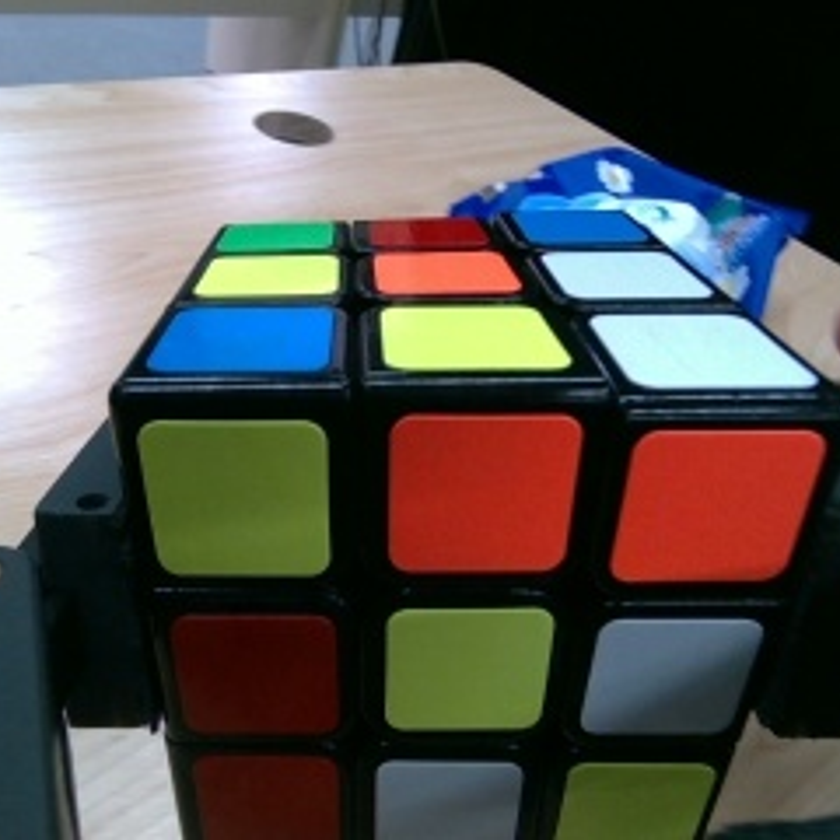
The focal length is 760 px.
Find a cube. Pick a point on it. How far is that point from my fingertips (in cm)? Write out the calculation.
Where the fingertips would meet: pixel (416, 433), depth ~ 11.2 cm
Cube: pixel (477, 509), depth ~ 6.4 cm
Ahead = object depth - fingertip depth = 6.4 - 11.2 = -4.8 cm
Right of the fingertips ~ 0.1 cm
Down from the fingertips ~ 0.6 cm
Straight-line distance = sqrt(ahead**2 + right**2 + down**2) = sqrt((-4.8)**2 + 0.1**2 + 0.6**2) = 4.8 cm
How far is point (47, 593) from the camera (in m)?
0.07
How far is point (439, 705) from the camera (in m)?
0.07
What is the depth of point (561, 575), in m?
0.07
